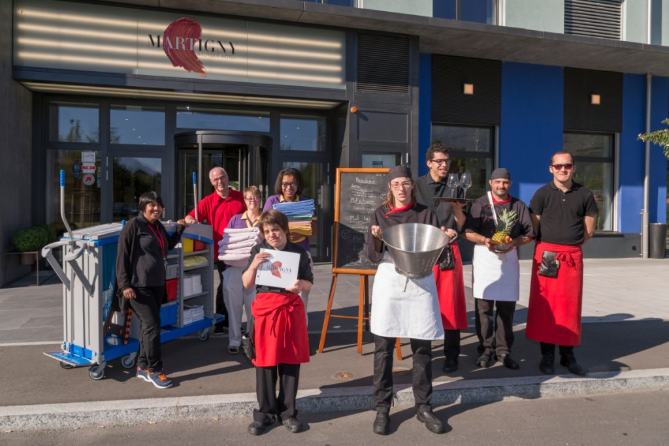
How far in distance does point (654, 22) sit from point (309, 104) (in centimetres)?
982

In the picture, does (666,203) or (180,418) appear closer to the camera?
(180,418)

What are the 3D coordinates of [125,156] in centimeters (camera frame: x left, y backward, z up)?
(442, -1015, 141)

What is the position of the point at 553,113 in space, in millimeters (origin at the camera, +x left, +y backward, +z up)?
(-5801, -12719, 2914)

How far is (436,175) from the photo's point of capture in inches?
174

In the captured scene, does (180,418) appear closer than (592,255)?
Yes

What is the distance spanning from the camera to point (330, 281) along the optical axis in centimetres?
906

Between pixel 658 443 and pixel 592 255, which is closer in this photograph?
pixel 658 443

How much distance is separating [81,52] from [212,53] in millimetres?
2378

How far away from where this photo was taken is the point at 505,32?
1038cm

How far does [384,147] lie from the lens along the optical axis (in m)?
10.4

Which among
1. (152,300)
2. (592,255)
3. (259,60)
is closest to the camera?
(152,300)

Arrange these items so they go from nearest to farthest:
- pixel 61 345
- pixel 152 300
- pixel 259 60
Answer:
pixel 152 300 → pixel 61 345 → pixel 259 60

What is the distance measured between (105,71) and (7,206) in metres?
2.99

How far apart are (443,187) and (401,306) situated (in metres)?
1.45

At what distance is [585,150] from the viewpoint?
13.4 meters

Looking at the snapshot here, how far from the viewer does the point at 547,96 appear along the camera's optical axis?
41.6 feet

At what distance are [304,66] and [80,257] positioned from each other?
7026 mm

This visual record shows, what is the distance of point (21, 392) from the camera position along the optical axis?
12.6 feet

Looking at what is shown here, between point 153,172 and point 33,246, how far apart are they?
2.80 metres

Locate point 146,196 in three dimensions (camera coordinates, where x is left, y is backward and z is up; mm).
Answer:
(1624, -4129, 225)

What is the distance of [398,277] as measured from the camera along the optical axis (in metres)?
3.41

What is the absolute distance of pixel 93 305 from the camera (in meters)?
4.07
